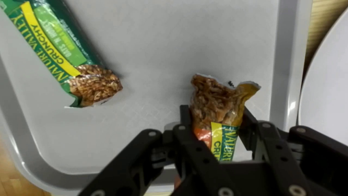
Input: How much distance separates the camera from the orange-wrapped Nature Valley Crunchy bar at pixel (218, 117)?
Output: Roughly 14.1 cm.
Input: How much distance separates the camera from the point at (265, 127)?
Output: Roughly 12.6 cm.
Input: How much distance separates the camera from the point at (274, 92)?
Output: Roughly 20.4 cm.
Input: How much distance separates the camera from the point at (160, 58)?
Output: Roughly 19.5 cm.
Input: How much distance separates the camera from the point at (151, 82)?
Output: Roughly 20.4 cm.
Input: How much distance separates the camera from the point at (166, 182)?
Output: Roughly 23.7 cm.
